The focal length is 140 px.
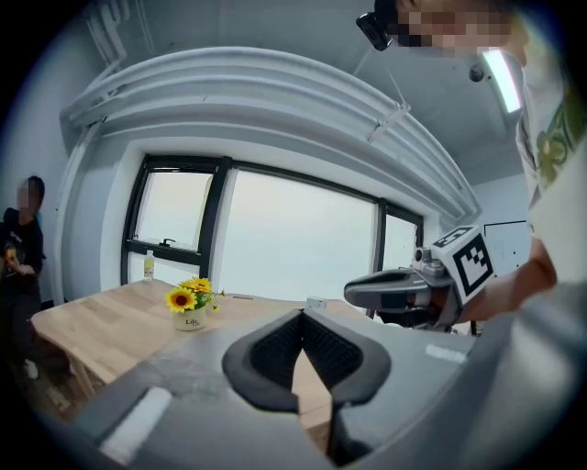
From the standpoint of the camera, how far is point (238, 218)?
1.11m

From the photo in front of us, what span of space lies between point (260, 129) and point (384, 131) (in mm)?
916

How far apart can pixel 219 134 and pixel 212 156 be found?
28.3 cm

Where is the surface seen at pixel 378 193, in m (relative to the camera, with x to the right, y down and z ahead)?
(0.865, -0.450, 1.301)

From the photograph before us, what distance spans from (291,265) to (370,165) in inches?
45.17

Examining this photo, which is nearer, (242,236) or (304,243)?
(242,236)

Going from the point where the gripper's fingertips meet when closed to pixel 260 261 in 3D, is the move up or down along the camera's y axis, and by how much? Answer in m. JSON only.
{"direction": "down", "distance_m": 0.161}

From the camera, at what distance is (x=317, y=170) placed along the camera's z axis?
1.12m

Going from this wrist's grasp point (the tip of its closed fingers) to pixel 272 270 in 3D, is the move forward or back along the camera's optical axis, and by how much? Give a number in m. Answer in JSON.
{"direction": "forward", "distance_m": 1.045}

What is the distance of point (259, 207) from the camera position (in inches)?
45.43

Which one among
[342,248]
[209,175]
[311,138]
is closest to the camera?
[311,138]

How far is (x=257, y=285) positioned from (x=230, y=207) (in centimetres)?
69.6

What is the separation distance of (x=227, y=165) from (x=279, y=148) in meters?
0.47

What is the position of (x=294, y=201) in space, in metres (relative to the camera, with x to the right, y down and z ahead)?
(-0.011, -0.311, 1.225)

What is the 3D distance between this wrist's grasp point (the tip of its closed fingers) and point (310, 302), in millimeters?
507

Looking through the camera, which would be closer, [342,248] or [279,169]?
[279,169]

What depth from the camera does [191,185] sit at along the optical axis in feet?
3.31

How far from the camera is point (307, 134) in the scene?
37.39 inches

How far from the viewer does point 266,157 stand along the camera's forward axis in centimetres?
102.1

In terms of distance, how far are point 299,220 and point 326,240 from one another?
0.32 m

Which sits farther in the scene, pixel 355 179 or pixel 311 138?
pixel 355 179

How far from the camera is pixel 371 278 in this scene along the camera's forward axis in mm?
190

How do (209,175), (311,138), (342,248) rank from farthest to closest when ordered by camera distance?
(342,248)
(209,175)
(311,138)

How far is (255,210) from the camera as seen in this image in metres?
1.15

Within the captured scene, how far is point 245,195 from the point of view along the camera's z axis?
1.13 meters

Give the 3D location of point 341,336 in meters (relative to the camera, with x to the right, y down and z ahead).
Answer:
(0.024, 0.052, 0.061)

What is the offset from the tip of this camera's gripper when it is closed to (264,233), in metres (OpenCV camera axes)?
(-0.275, -0.073, 1.045)
